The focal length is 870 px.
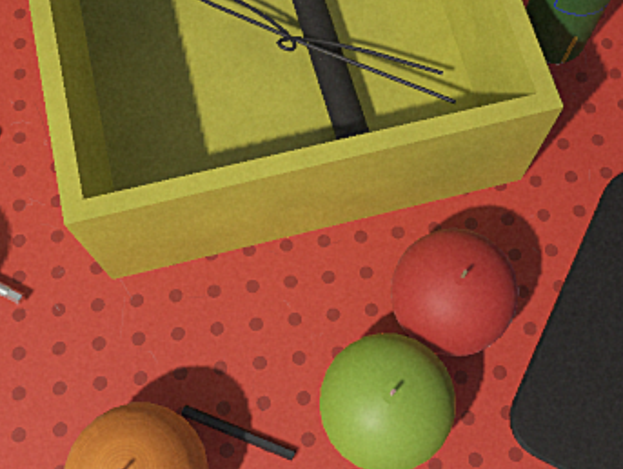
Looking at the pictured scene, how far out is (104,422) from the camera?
0.514m

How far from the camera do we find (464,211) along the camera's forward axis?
0.620m

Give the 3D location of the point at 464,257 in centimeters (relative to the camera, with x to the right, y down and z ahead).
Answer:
(9.4, 1.4, 53.3)

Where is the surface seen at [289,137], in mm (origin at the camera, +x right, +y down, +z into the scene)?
(-16, -72, 636)

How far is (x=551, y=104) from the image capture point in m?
0.514

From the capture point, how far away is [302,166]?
0.503 meters

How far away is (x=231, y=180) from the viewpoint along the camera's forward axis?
19.71 inches

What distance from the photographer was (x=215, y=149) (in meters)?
0.634

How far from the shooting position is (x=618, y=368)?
1.886 feet

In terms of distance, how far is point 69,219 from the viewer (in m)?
0.495

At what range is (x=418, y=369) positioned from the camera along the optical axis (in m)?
0.513

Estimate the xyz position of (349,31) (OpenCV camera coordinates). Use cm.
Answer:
(3.0, -15.7, 66.3)
